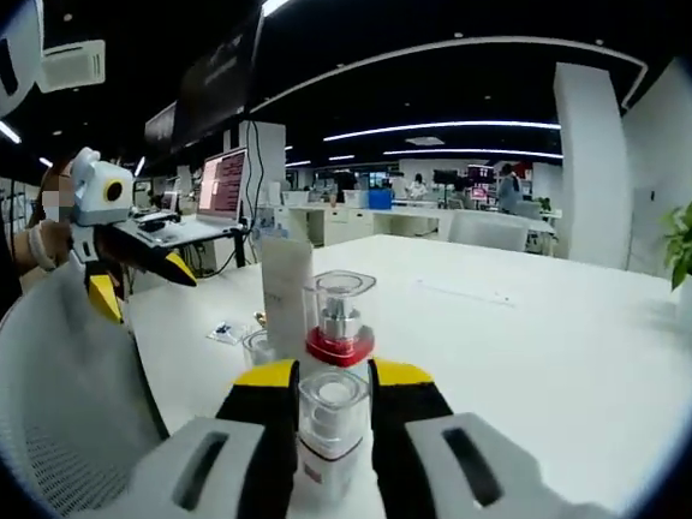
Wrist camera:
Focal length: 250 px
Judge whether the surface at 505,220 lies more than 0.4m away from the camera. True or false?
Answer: true
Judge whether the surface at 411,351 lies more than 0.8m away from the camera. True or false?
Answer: false
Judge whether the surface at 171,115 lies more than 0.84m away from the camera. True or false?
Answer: true
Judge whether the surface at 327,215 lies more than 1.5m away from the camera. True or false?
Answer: true
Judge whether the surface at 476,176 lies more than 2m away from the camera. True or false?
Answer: true
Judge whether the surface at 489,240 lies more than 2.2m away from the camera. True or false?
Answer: false
